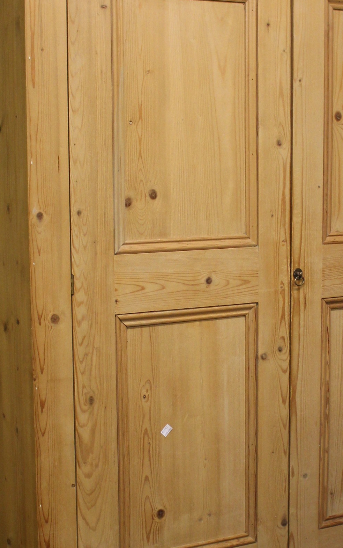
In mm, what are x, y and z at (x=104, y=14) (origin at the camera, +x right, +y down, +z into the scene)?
(-148, -573, 2279)

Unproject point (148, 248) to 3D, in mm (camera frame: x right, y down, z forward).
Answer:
(-54, -59, 2378)

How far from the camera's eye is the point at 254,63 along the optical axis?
2.47 meters

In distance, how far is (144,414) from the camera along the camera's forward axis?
242cm

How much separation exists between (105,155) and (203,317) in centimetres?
47

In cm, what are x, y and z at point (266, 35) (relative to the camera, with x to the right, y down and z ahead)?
(23, -58, 248)

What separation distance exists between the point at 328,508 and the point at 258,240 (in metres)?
0.76

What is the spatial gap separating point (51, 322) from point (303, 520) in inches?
35.6

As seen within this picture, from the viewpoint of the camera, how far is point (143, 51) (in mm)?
2342

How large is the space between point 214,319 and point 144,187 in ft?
1.23

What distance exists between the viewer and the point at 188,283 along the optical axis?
2.43m

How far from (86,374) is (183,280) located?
0.33m

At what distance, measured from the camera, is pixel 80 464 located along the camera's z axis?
2339mm

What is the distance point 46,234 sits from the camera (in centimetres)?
225

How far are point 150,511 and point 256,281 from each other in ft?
2.05

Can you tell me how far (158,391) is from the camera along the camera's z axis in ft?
7.97

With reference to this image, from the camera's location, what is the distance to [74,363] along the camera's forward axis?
2315 mm

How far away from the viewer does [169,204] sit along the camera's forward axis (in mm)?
2403
